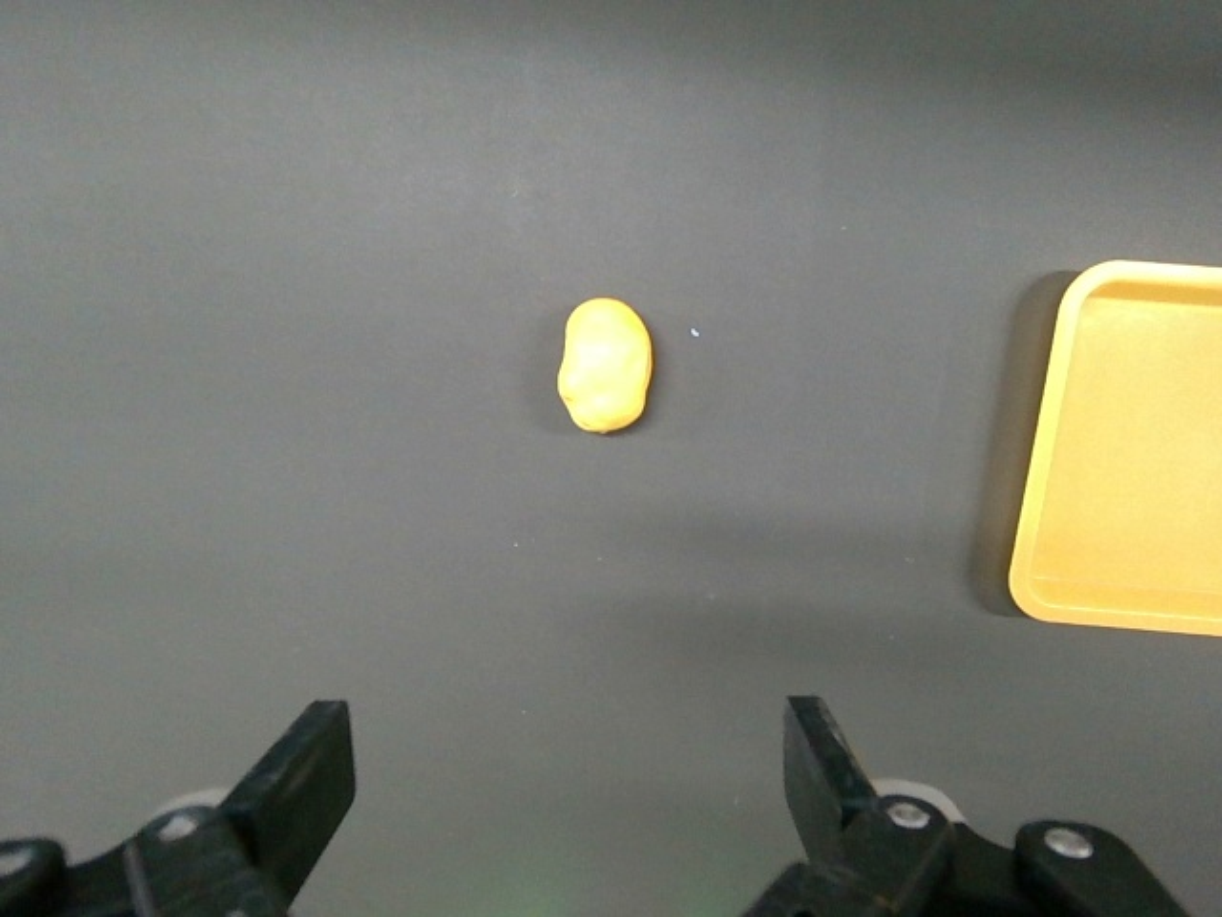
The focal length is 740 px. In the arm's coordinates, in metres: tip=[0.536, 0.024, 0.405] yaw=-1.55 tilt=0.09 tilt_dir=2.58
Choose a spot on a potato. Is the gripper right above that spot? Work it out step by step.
Potato: pixel (608, 352)
Going straight down, the gripper lands at: (630, 461)
Gap right in the image ≈ -0.012 m
Gap up in the image ≈ 0.082 m
Image right, in the arm's axes = (cos(yaw), sin(yaw)) = (cos(-1.55), sin(-1.55)) = (0.021, -1.000)
Image up, in the arm's axes = (-sin(yaw), cos(yaw)) = (1.000, 0.021)
Move = gap right × image right + gap up × image up = -0.012 × (0.021, -1.000) + 0.082 × (1.000, 0.021) = (0.082, 0.014) m
Goal = tip + move = (0.536, 0.024) + (0.082, 0.014) = (0.618, 0.038) m
Length of the move = √(0.082² + 0.014²) = 0.083 m
Lined up (within 0.02 m)? 0.083 ≥ 0.02, so no
